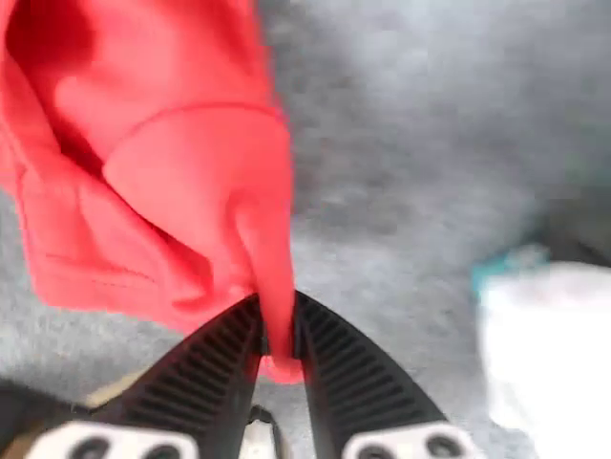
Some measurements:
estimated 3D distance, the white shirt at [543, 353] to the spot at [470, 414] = 0.13 metres.
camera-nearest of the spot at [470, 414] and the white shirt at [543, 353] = The white shirt at [543, 353].
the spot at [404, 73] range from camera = 0.15 metres.
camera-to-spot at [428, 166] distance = 0.17 metres.
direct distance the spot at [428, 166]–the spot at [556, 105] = 0.05 metres.
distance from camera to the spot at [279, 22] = 0.14 metres.
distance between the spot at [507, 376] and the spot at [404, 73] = 0.11 metres.
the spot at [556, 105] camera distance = 0.15 metres.
